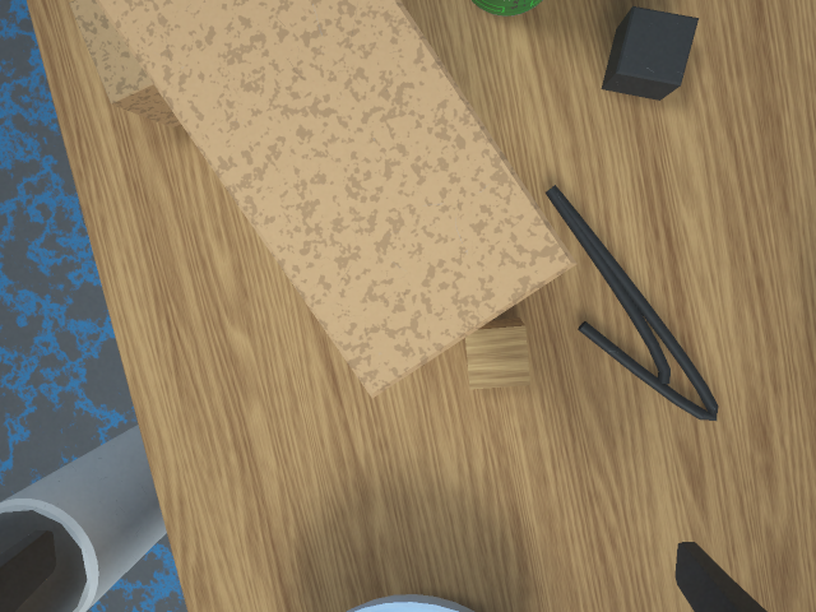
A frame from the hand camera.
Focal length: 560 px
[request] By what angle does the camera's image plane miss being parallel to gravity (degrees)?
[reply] 81
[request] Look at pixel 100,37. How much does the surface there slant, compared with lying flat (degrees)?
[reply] 0
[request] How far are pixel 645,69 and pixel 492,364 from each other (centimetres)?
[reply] 16.4
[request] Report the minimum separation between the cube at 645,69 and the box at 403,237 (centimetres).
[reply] 9.5
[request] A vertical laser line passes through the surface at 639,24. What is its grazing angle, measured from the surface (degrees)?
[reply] 90
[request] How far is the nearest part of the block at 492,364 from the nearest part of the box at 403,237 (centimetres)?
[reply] 2.7
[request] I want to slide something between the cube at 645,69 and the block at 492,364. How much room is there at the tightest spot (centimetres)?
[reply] 13.2
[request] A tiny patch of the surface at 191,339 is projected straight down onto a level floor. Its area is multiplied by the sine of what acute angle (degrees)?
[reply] 90
